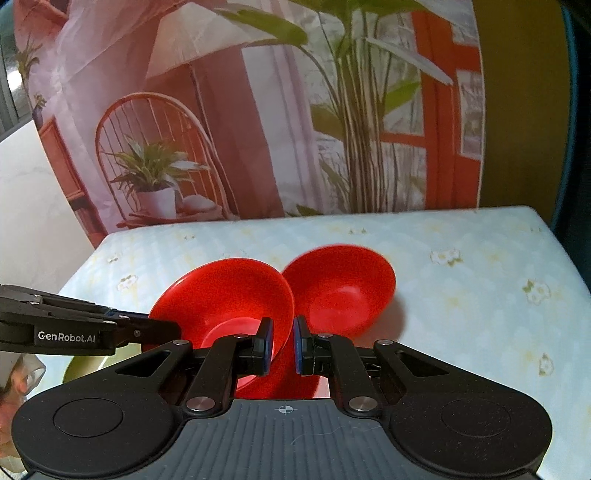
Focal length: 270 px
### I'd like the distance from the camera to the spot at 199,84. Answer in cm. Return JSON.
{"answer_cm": 43.2}

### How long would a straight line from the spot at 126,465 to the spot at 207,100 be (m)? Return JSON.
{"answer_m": 0.551}

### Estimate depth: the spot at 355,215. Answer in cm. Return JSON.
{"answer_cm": 46.2}

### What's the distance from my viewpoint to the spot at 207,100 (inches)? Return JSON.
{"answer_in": 17.8}

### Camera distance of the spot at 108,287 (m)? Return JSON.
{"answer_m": 0.444}

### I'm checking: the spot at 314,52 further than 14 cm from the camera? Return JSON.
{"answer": true}

